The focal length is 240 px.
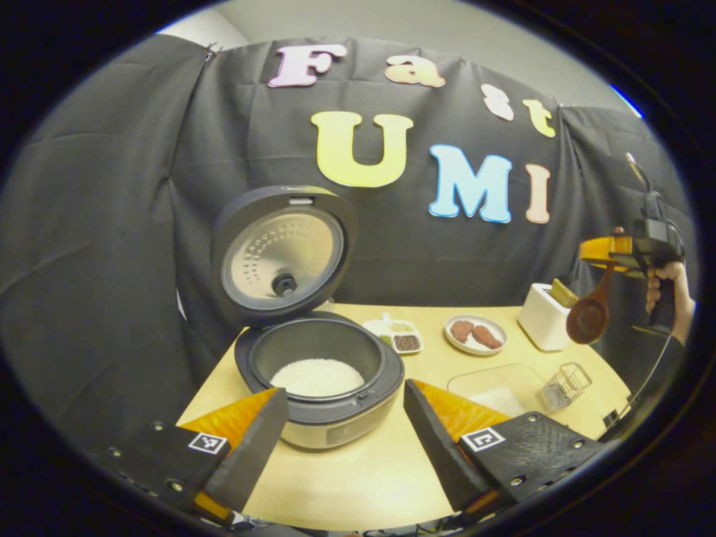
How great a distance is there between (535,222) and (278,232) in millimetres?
1105

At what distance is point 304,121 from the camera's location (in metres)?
0.716

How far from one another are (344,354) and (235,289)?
0.277m

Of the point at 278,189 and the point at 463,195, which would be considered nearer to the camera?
the point at 278,189

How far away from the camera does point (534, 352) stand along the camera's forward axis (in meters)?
0.598

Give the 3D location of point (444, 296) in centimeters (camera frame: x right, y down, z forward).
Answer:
(37.1, 13.3, 96.0)

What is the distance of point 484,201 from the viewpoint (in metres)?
0.843

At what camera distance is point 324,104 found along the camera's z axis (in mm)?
697

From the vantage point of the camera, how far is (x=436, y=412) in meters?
0.097

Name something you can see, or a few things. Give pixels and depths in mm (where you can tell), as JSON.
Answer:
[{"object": "rice cooker", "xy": [318, 373], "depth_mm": 452}, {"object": "table", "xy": [357, 477]}]

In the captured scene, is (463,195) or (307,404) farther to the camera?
(463,195)

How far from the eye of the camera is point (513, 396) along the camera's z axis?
0.428 metres

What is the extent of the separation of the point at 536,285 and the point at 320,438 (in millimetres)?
886

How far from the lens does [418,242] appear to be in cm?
88.4

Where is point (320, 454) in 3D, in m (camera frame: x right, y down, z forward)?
(-0.061, 0.378, 0.297)

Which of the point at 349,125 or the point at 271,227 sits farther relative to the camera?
the point at 349,125

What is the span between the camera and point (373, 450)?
31.3 cm

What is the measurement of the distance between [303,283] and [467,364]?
517 mm
